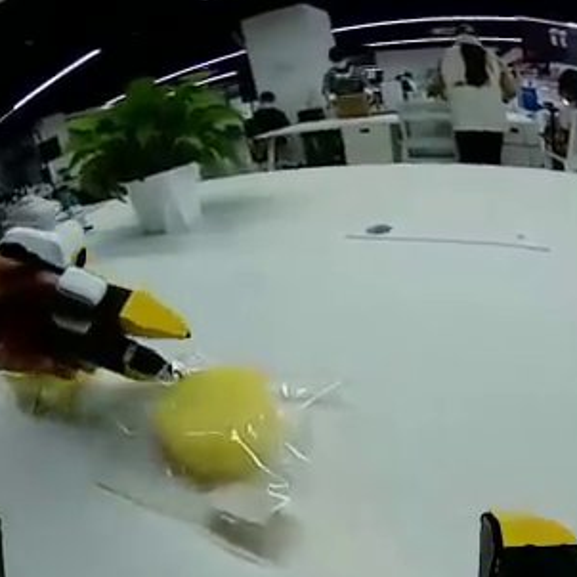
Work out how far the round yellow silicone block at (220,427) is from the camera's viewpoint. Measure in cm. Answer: Approximately 23.6 cm.
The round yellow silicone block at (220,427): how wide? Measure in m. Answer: Approximately 0.077 m.
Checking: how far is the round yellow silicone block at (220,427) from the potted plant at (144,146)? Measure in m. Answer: Approximately 0.633 m.
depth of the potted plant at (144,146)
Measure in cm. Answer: Approximately 67.7 cm.
